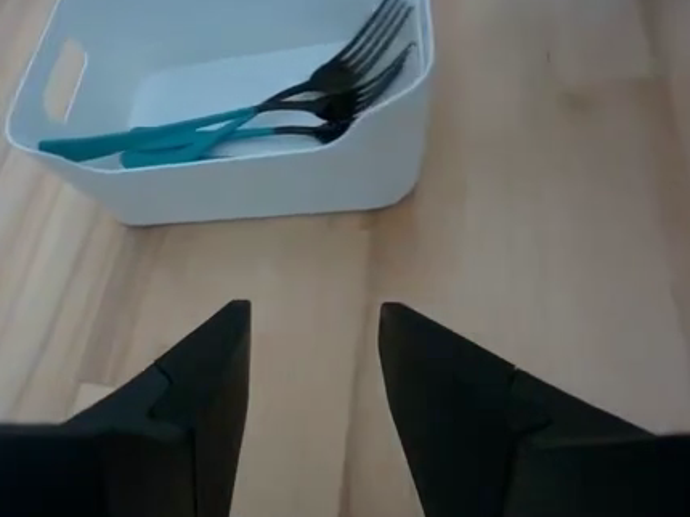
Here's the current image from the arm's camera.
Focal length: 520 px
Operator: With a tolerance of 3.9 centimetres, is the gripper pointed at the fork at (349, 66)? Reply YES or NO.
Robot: NO
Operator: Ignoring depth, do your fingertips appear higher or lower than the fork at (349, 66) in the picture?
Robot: lower
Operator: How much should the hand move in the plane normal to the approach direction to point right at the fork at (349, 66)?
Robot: right by 3 centimetres / up by 5 centimetres
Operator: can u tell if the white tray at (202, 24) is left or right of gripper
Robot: left
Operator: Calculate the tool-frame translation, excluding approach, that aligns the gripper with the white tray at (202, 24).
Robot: left by 6 centimetres / up by 7 centimetres
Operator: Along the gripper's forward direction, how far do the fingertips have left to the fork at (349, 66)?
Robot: 22 centimetres
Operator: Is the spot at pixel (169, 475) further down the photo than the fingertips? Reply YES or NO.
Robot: YES
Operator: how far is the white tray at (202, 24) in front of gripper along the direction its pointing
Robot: 24 centimetres
